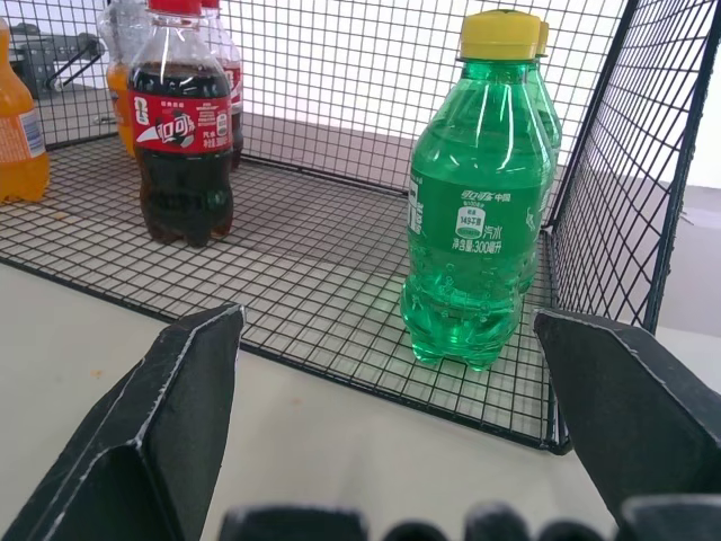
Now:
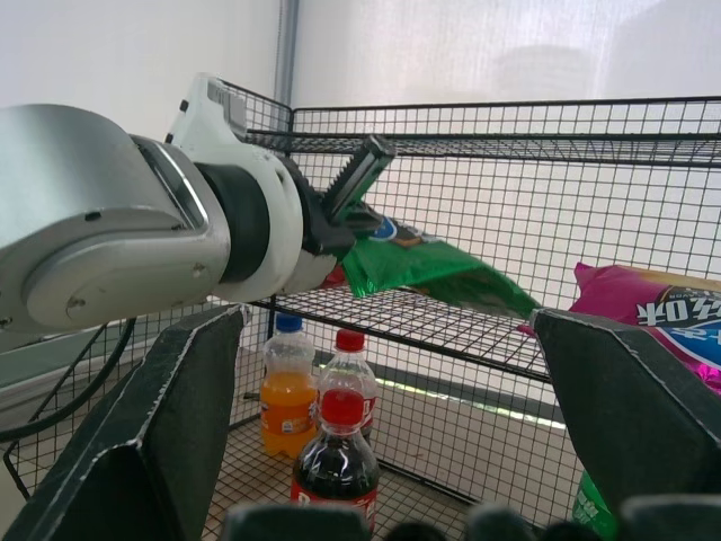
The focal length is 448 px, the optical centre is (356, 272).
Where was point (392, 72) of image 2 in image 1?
out of view
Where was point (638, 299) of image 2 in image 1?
out of view
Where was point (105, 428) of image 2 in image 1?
on the gripper
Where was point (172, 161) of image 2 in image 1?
out of view
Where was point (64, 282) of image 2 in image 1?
out of view
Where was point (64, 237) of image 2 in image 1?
out of view
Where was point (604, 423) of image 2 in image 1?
on the gripper
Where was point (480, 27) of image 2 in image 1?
out of view
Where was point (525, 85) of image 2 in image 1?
out of view
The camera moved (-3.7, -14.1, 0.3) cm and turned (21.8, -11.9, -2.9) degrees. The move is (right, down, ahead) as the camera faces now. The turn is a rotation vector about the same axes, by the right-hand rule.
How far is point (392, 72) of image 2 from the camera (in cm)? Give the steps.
In image 1: out of view, so can't triangulate
Depth by eye ≈ 72.9 cm
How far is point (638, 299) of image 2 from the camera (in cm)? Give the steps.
In image 1: out of view, so can't triangulate
Depth by eye ≈ 25.0 cm
